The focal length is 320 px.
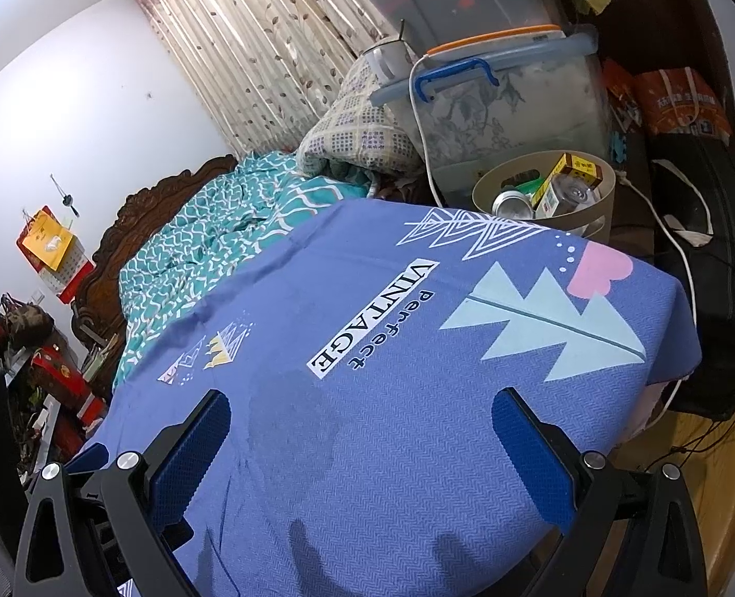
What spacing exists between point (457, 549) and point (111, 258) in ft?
8.15

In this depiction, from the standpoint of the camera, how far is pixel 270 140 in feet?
6.46

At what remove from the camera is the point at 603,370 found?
0.525 feet

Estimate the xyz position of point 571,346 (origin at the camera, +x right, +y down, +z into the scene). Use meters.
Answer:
(0.140, 0.032, 0.186)

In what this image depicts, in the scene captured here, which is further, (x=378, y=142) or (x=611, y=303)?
(x=378, y=142)

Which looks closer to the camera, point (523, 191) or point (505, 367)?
point (505, 367)

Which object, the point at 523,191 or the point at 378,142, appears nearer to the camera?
the point at 523,191

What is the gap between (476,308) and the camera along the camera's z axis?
0.26 m

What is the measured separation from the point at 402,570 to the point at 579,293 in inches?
8.95

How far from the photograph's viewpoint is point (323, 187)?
0.84 m

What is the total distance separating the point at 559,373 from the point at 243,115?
2427 millimetres

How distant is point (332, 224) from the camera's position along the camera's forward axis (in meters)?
0.61

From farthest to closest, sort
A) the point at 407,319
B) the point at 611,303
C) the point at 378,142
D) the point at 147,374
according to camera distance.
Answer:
the point at 378,142, the point at 147,374, the point at 407,319, the point at 611,303

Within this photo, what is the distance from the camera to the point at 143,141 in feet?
5.83

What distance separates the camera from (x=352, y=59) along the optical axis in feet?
3.79

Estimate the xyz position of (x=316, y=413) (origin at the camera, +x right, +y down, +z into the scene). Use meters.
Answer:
(-0.043, 0.098, 0.261)

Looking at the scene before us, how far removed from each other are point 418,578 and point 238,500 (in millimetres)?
169

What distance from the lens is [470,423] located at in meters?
0.19

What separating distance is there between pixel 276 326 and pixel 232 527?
0.27 meters

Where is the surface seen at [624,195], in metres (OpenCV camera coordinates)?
(0.609, -0.247, 0.549)

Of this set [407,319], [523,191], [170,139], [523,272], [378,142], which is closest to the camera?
[523,272]

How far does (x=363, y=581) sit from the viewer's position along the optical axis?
13.5 centimetres

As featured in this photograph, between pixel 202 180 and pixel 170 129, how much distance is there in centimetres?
53.0
